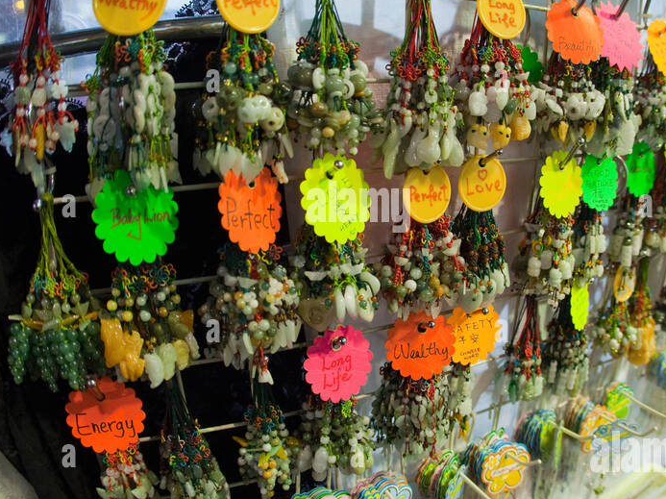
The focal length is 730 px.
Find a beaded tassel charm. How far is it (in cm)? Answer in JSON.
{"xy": [38, 96], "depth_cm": 45.6}
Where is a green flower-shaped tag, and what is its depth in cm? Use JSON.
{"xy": [134, 219], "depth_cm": 48.3}
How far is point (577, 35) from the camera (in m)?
0.597
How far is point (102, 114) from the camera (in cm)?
46.1
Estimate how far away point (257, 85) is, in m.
0.478
